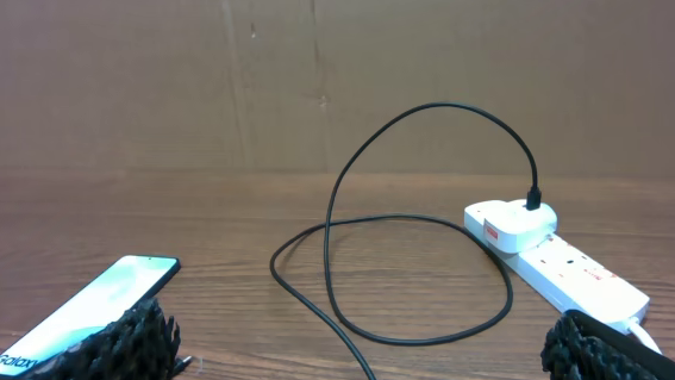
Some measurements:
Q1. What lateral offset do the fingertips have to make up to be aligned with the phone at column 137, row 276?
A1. Left by 9.7 inches.

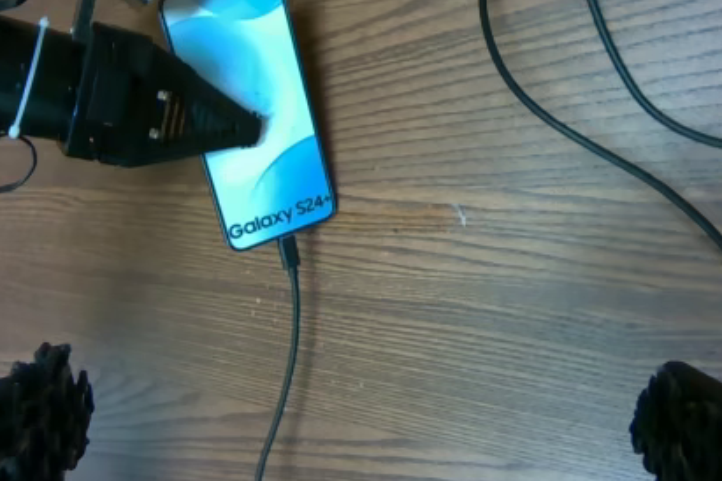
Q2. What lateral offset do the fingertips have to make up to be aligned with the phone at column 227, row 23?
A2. Left by 3.8 inches.

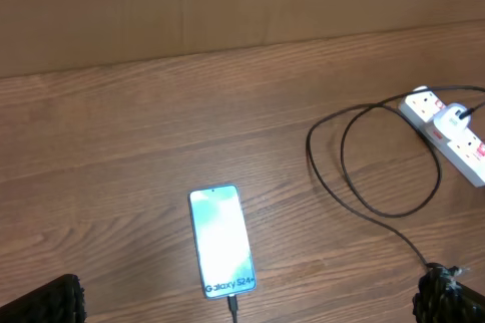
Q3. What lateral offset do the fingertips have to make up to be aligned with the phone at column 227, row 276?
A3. Left by 0.8 inches.

